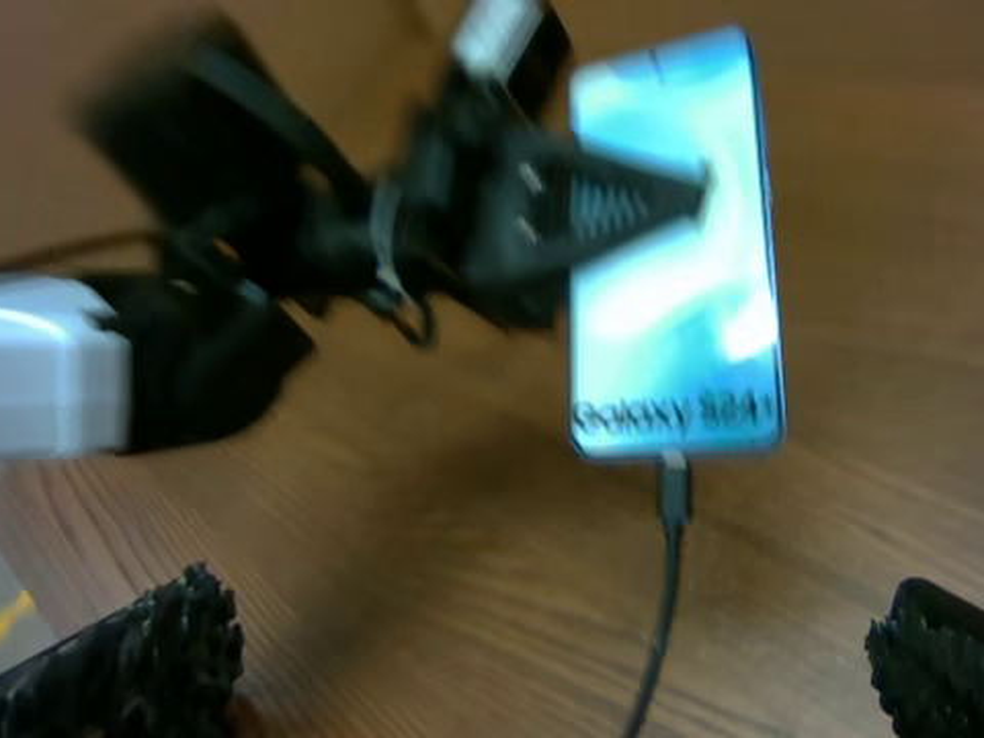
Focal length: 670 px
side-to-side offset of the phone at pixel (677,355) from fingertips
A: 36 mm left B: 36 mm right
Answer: B
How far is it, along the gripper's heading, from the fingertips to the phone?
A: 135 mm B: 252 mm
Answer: A
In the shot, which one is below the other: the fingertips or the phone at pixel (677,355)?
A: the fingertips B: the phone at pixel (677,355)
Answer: A
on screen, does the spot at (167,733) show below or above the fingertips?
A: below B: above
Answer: A
